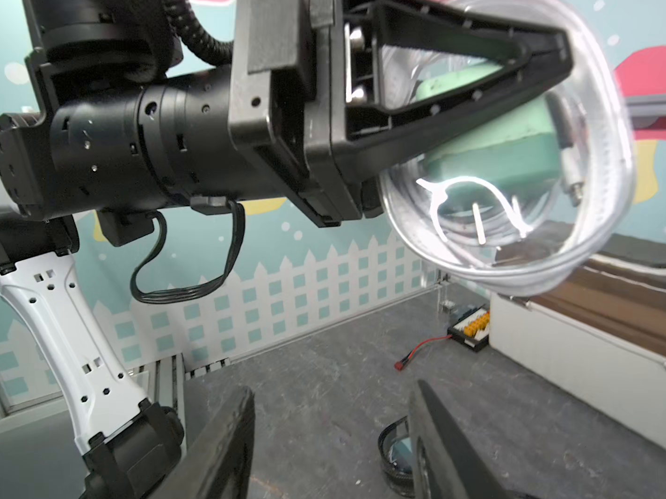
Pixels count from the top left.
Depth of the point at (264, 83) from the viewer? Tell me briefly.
The point at (264, 83) sits 8.7 cm from the camera.
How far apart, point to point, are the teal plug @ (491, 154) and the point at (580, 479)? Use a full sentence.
The teal plug @ (491, 154) and the point at (580, 479) are 50.8 cm apart.
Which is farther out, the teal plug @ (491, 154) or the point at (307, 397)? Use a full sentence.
Between the point at (307, 397) and the teal plug @ (491, 154), the one that lies farther from the camera is the point at (307, 397).
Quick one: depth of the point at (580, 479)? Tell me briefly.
The depth of the point at (580, 479) is 42.1 cm.
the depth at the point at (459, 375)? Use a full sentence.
The distance between the lens and the point at (459, 375) is 58.8 cm.
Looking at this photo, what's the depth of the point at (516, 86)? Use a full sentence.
Looking through the camera, the point at (516, 86) is about 9.7 cm away.
